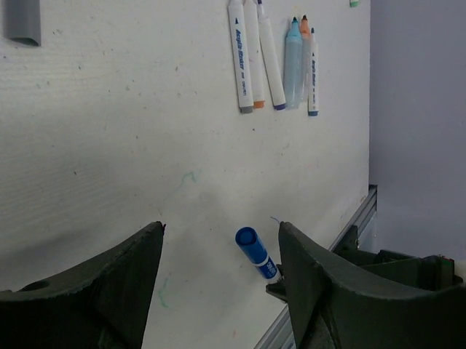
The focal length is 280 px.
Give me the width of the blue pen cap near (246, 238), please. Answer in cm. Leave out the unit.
1.4
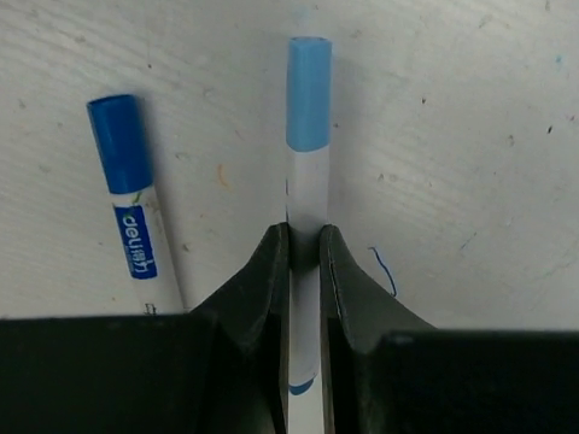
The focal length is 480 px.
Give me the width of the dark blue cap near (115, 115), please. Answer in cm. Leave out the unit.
1.4
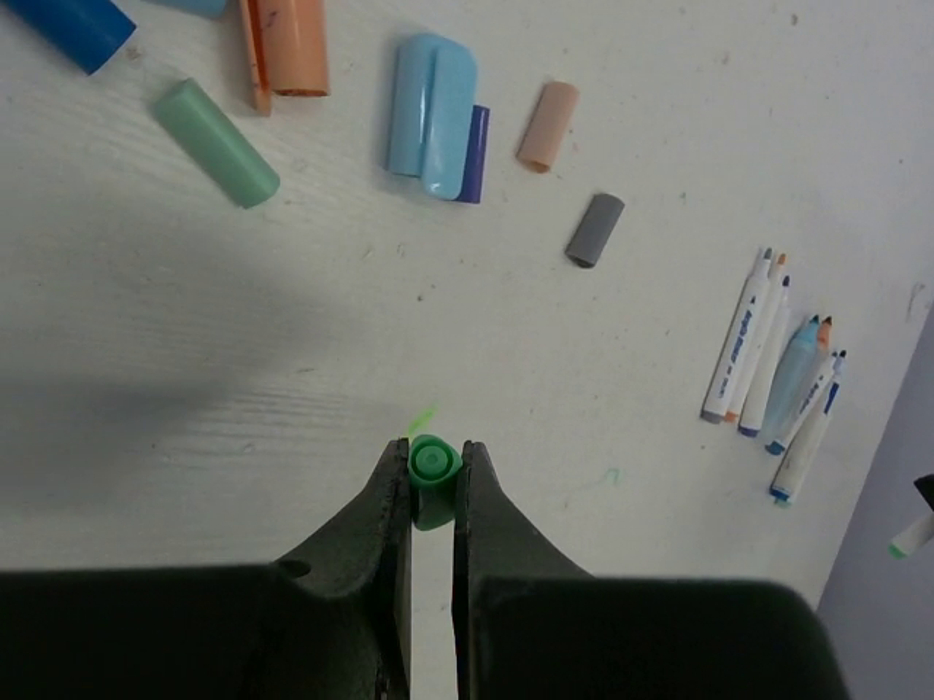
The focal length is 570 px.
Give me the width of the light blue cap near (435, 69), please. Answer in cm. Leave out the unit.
2.2
